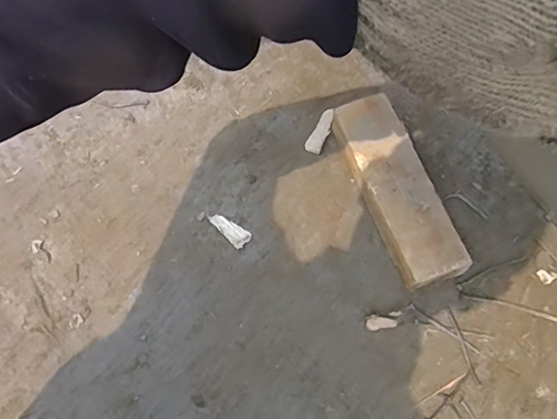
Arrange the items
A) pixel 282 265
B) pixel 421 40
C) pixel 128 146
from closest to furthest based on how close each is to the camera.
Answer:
pixel 421 40 → pixel 282 265 → pixel 128 146

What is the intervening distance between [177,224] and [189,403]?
188 millimetres

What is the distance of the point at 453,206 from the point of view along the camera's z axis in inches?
22.26

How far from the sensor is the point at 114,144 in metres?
0.62

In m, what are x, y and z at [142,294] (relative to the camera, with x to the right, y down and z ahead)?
(-0.144, 0.090, 0.544)

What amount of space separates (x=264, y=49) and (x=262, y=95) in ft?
0.24

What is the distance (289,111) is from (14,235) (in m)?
0.35

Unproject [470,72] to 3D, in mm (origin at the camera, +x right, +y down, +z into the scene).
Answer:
(52, -37, 140)

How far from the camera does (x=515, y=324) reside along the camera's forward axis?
0.51 metres

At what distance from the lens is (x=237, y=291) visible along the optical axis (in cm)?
54.2

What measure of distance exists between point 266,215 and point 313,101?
15.6cm

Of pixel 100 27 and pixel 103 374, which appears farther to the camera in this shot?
pixel 103 374

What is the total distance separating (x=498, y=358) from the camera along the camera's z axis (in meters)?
0.50

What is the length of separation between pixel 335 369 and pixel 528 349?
0.619 feet

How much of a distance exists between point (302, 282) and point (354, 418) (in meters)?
0.14

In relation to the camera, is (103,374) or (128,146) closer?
(103,374)

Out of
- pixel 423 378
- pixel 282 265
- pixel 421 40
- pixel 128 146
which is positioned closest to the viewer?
pixel 421 40

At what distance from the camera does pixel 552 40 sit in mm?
127

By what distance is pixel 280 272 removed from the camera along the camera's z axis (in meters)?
0.55

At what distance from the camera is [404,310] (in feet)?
1.71

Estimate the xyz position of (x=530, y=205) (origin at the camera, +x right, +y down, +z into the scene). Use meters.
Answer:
(0.274, -0.004, 0.560)

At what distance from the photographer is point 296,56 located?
2.116ft
